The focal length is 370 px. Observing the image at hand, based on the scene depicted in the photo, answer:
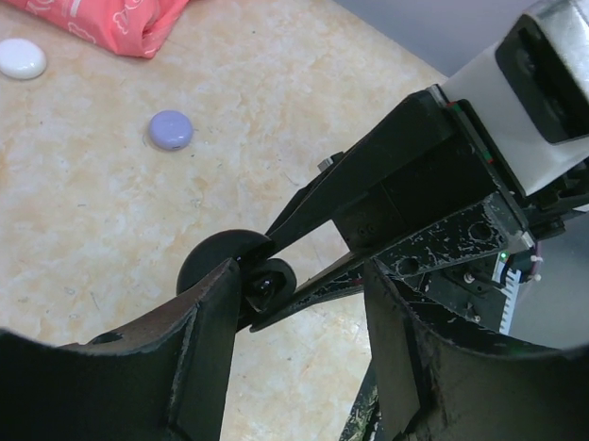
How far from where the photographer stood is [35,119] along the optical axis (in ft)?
1.35

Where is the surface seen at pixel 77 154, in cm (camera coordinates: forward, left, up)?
(41.0, 24.1, 7.4)

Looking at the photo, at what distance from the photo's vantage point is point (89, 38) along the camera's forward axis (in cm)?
45.6

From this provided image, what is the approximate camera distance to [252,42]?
1.776 feet

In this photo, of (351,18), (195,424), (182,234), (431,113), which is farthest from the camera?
(351,18)

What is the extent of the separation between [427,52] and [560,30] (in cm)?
63.6

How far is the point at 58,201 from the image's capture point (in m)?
0.39

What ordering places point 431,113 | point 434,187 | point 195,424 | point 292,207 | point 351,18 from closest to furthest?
1. point 195,424
2. point 431,113
3. point 434,187
4. point 292,207
5. point 351,18

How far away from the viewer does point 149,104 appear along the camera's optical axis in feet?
1.50

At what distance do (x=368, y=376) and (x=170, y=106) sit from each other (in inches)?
15.88

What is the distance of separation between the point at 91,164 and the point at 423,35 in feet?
1.89

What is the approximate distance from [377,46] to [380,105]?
0.12 meters

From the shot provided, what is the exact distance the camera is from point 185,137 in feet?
1.43

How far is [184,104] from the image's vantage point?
0.47m

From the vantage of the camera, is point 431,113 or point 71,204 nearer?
point 431,113

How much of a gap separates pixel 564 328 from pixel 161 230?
0.55 metres

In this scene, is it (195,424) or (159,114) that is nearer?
(195,424)

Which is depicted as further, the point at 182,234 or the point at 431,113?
the point at 182,234

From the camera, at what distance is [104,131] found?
428 millimetres

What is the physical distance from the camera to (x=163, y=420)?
0.230 ft

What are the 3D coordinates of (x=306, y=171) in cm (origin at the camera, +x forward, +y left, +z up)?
(48.6, -1.6, 6.5)

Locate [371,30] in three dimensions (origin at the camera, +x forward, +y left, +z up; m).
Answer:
(0.627, -0.132, 0.327)

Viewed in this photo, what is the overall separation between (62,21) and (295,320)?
0.45m
